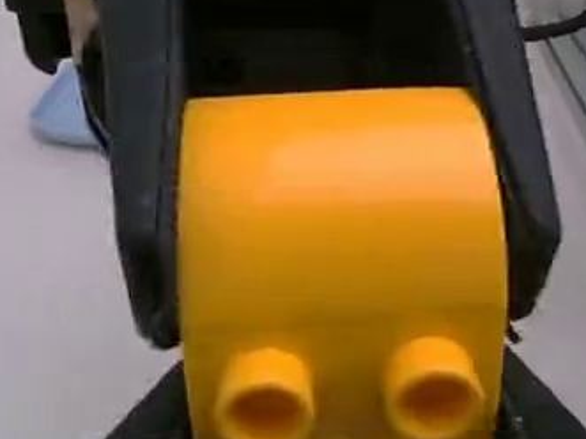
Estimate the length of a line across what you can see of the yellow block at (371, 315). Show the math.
Physical size ≈ 3.1 cm
Opposite edges: (181, 315), (505, 315)
Size in pixels = 505 - 181 = 324 px
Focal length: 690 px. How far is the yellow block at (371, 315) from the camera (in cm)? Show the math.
Distance = focal length * physical size / size in pixels = 690 * 3.1 / 324 = 6.6 cm
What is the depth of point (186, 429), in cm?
7.0
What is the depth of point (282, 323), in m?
0.065
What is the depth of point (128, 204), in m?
0.062
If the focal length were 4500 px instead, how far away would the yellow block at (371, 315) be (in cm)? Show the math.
Distance = focal length * physical size / size in pixels = 4500 * 3.1 / 324 = 43.1 cm
